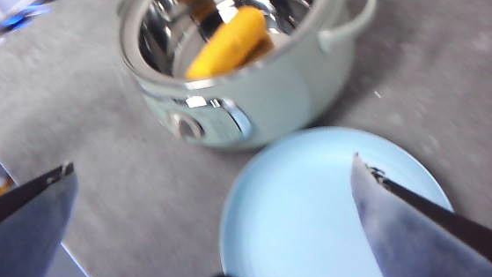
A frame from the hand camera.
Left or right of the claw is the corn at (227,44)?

That's right.

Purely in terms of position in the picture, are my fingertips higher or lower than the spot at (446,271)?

In the picture, the fingertips appear higher than the spot at (446,271).

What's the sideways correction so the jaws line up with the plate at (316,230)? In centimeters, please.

Around 9.3 cm right.

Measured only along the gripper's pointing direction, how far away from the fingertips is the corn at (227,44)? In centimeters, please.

Close to 31.5 cm.

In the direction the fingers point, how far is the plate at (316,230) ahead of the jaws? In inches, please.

About 7.3 in.

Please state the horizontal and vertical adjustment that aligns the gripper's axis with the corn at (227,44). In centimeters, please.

It's 1.2 cm right and 3.3 cm down in the gripper's frame.

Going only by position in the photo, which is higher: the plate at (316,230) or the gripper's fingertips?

The gripper's fingertips are higher in the photo.

